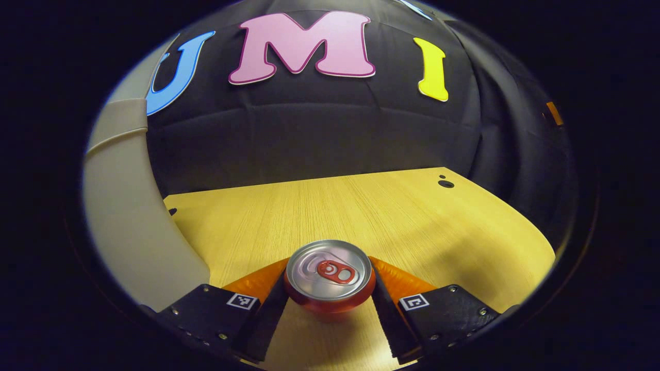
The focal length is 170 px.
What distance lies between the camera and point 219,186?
43.8 cm

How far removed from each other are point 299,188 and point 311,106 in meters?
0.25

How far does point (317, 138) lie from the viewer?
41.1cm

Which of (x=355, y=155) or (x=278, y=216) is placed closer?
(x=278, y=216)

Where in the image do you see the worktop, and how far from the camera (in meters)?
(361, 211), 0.356 meters

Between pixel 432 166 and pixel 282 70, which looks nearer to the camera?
pixel 282 70

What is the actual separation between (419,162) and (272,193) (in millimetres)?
489

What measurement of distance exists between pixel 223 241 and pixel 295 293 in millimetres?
257

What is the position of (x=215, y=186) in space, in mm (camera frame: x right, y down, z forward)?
(-362, -12, 434)

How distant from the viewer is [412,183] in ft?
1.47

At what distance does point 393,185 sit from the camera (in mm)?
447

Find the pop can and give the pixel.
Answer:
(330, 278)

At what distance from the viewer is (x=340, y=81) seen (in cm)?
31.6

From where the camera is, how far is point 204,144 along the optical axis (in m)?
0.34

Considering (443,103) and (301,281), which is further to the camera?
(443,103)

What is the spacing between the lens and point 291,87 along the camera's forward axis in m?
0.31

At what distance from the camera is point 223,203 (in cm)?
38.8

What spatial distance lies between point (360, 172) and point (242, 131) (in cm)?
37.0

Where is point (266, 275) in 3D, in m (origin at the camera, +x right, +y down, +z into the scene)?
(-0.051, 0.078, 0.109)
